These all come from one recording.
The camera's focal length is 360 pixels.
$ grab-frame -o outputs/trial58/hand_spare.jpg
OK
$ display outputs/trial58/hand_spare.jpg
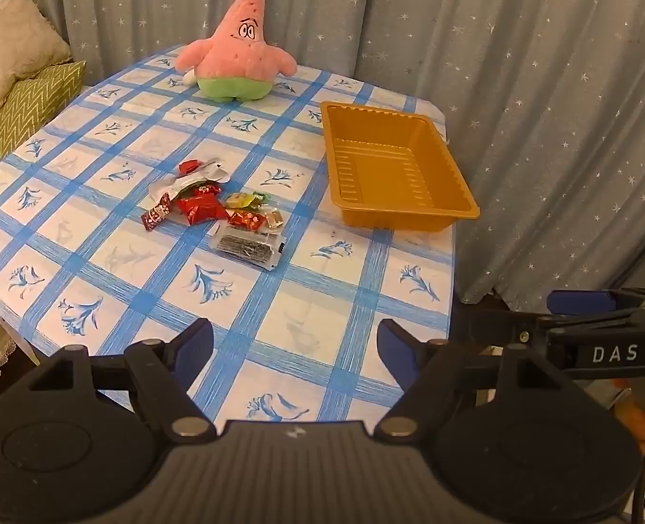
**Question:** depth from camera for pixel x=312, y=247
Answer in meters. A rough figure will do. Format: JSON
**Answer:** {"estimate_m": 0.46}

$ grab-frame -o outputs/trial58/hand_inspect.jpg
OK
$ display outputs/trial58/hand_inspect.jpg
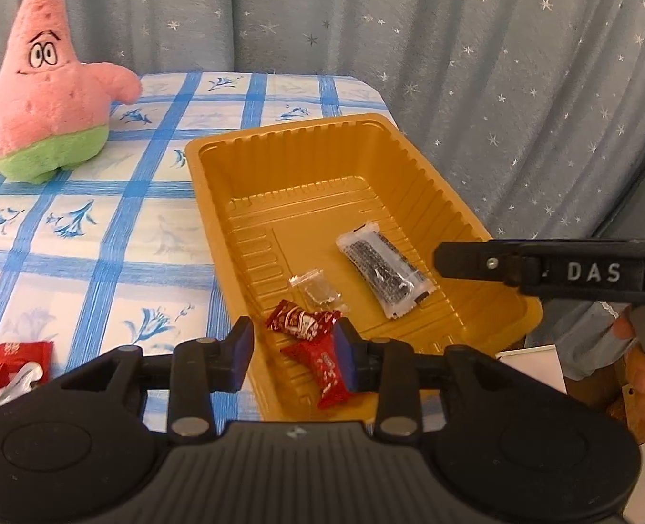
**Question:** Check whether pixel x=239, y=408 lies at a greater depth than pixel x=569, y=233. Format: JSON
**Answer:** {"estimate": false}

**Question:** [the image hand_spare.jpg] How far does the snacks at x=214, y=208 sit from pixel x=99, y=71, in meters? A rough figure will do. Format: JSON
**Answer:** {"estimate_m": 1.17}

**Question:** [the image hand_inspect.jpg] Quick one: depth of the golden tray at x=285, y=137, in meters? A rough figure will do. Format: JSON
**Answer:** {"estimate_m": 0.33}

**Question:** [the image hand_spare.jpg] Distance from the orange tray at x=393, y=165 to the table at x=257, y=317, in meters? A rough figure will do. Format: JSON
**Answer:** {"estimate_m": 0.38}

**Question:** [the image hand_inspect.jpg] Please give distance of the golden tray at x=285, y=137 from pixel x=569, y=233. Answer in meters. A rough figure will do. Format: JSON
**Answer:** {"estimate_m": 1.10}

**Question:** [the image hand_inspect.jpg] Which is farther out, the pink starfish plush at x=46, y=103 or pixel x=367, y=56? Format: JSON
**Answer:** {"estimate": "pixel x=367, y=56"}

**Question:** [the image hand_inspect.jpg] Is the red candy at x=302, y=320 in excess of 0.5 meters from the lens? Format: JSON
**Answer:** {"estimate": false}

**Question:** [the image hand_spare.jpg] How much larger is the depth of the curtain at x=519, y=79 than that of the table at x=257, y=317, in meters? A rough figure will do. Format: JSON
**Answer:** {"estimate_m": 0.40}

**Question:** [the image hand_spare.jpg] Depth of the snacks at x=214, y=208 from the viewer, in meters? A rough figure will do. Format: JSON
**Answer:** {"estimate_m": 0.45}

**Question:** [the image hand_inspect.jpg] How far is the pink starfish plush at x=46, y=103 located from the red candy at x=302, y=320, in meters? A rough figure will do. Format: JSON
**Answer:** {"estimate_m": 0.34}

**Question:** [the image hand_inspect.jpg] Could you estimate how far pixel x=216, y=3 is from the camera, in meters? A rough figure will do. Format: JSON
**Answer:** {"estimate_m": 0.45}

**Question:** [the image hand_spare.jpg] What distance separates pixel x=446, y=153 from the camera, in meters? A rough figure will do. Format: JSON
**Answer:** {"estimate_m": 0.56}

